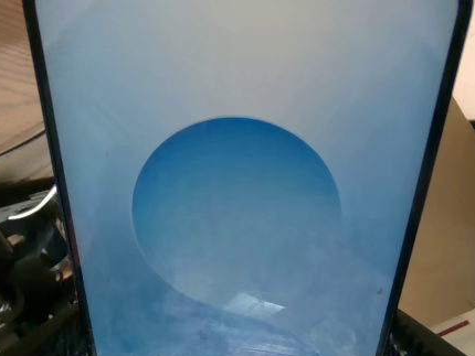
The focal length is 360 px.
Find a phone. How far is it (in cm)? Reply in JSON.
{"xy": [246, 111], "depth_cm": 6.8}
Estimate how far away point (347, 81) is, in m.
0.065
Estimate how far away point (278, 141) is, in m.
0.070
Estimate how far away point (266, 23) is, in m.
0.062
